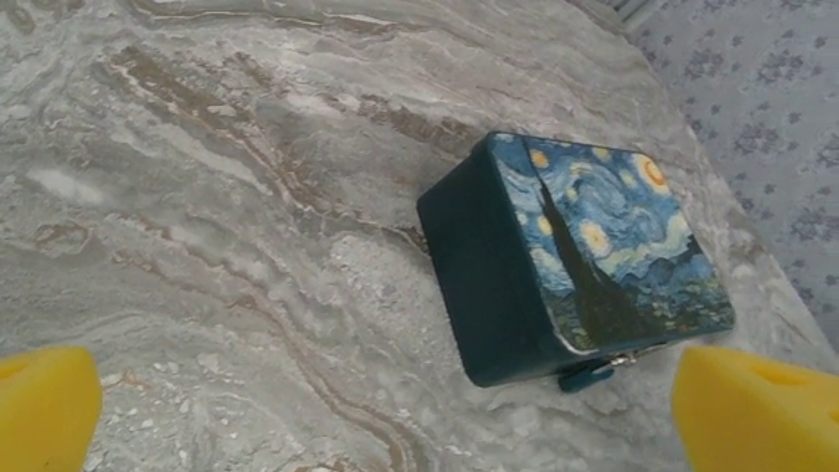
> How far is the dark painted box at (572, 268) from where the fingertips are? Roughly is fine.
Around 23 centimetres
